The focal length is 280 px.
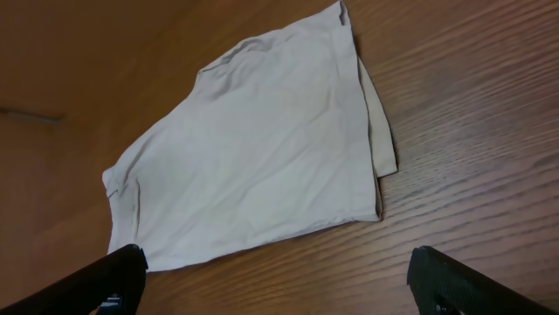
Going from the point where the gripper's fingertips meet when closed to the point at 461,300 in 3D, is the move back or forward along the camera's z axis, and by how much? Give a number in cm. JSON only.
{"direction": "back", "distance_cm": 2.5}

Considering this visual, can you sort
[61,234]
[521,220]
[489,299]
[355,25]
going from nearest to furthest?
1. [489,299]
2. [521,220]
3. [355,25]
4. [61,234]

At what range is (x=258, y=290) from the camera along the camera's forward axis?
36.7 cm

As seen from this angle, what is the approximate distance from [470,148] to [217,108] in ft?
1.172

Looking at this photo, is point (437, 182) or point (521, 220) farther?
point (437, 182)

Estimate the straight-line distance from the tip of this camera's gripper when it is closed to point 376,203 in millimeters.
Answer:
221

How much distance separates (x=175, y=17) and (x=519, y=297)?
0.753 meters

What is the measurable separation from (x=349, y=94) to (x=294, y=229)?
176mm

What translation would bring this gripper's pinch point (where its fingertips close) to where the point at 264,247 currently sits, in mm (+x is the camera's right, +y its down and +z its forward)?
(-17, 87, 284)

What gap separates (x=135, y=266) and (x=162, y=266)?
384 mm

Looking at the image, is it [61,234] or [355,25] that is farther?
[61,234]

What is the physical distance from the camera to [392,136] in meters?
0.318

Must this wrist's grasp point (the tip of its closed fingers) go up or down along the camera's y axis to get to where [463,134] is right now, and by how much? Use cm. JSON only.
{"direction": "up", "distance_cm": 5.7}

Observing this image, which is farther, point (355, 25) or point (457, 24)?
point (355, 25)

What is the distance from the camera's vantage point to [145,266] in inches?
3.83

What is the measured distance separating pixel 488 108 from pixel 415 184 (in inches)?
3.92

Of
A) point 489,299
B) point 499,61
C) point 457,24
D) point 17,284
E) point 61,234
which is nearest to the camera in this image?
point 489,299

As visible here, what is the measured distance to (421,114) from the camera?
30.7cm

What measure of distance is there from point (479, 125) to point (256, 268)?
1.003 feet

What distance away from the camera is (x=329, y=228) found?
13.16 inches

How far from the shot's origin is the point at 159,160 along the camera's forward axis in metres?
0.516

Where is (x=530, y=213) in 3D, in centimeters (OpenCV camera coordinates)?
(21.5, 4.9, 23.8)

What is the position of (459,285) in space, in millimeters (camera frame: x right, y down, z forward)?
(46, 32, 70)

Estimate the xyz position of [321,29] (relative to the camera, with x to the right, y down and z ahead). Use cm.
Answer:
(6.1, -17.3, 38.4)

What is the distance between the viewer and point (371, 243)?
30.4 cm

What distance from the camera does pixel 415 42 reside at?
330mm

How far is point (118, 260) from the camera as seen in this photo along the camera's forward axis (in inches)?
3.13
